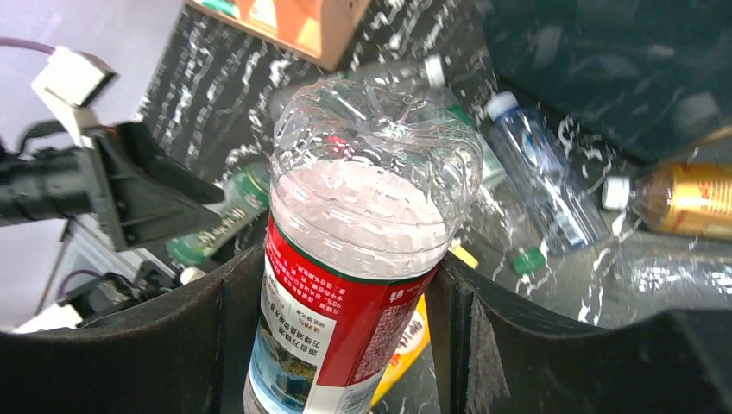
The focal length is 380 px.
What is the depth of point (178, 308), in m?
0.082
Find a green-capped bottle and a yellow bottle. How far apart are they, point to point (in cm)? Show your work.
Green-capped bottle: at (245, 204), depth ≈ 49.9 cm
Yellow bottle: at (679, 197), depth ≈ 31.5 cm
Offset in the image plane ≈ 42.7 cm
Depth offset = 49.9 − 31.5 = 18.4 cm
Straight-line distance = √(offset in the image plane² + depth offset²) = √(42.7² + 18.4²) = 46.5 cm
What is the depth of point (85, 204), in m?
0.329
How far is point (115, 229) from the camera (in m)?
0.307
